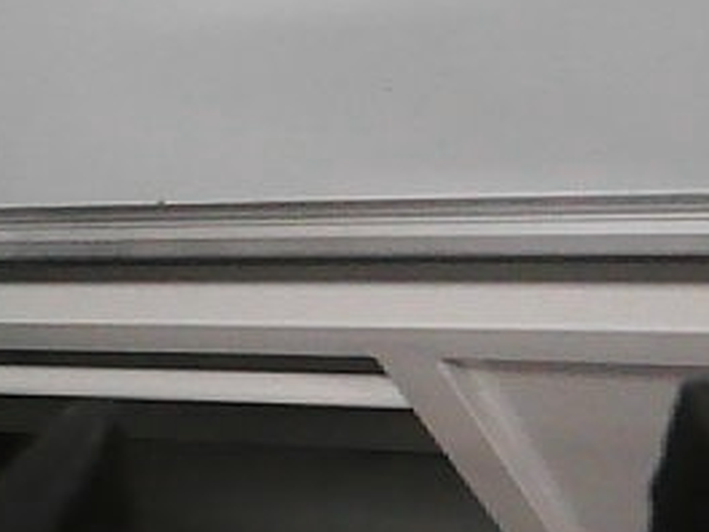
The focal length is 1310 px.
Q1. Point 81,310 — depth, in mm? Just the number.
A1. 403

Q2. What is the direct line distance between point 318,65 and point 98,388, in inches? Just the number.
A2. 8.7

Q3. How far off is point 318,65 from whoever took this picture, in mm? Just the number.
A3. 274

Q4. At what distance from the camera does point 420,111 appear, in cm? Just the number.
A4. 28.1

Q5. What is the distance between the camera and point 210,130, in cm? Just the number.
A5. 30.3

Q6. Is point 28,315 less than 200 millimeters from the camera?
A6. No.

